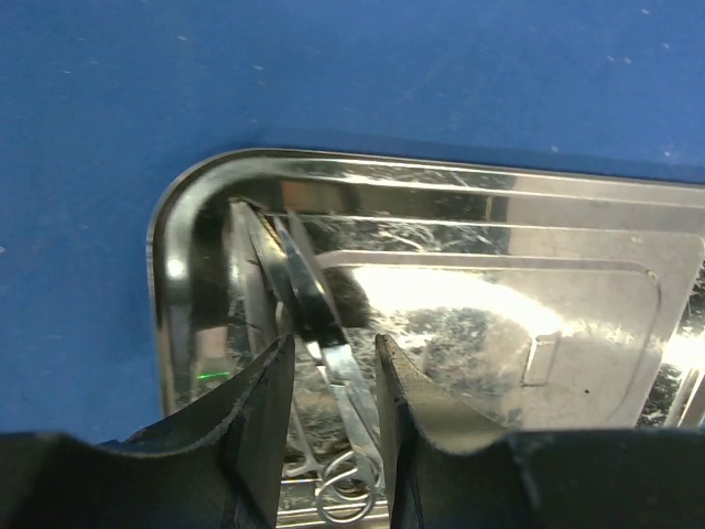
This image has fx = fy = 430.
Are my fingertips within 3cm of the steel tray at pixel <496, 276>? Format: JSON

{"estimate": false}

